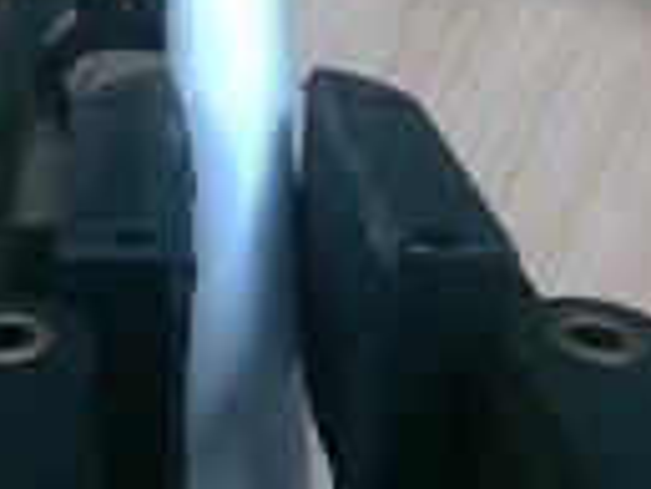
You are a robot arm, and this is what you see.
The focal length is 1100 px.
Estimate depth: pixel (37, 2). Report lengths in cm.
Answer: 26.3
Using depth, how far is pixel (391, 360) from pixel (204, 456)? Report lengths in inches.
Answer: 0.9
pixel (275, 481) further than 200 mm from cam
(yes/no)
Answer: No
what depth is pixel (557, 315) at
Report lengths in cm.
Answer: 8.0
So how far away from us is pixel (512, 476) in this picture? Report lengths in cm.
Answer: 7.8
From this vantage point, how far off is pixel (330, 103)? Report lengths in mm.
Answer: 98
